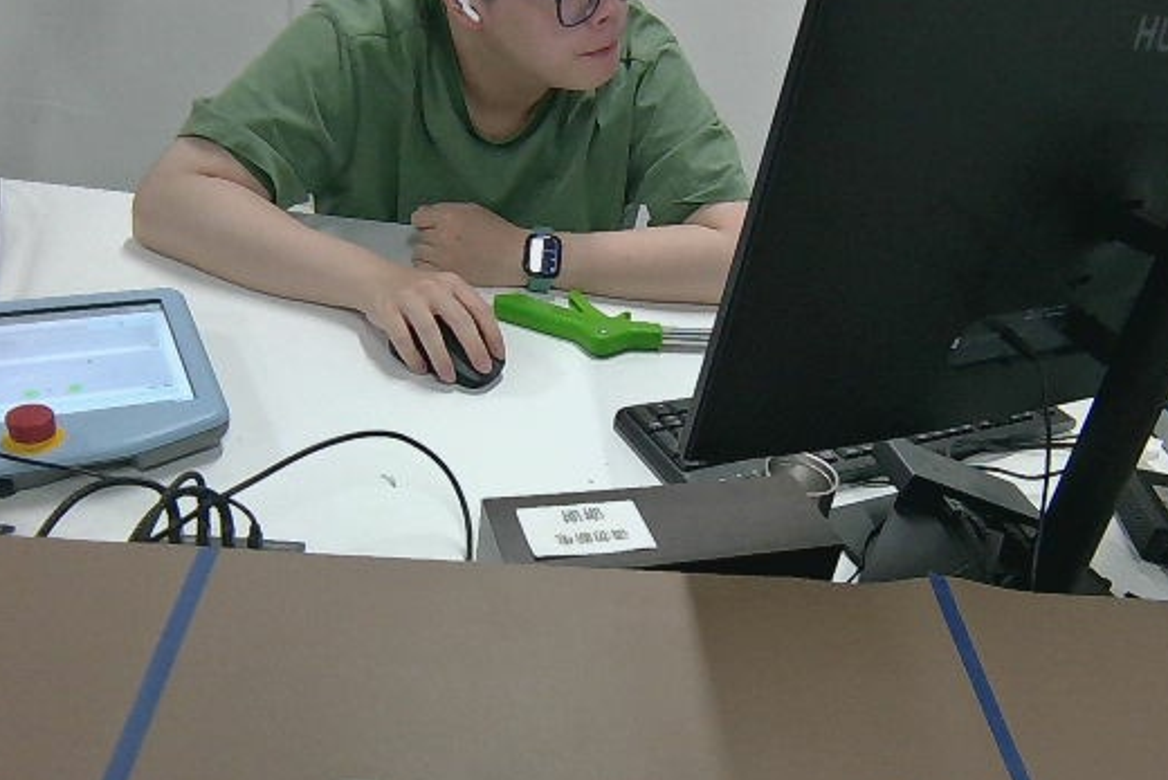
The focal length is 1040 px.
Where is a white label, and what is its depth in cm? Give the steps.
Pixel: (564, 527)
Edge pixels: (523, 534), (646, 524)
Size in pixels = sqrt((646 - 523)^2 + (534 - 524)^2) = 123 px
Physical size: about 7.9 cm
Depth = focal length * physical size / size in pixels = 1040 * 7.9 / 123 = 66.8 cm
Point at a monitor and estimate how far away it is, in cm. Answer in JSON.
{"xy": [1038, 109], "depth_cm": 56.2}
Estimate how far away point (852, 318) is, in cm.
59.6
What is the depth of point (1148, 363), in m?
0.628
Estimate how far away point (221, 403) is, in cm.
75.6
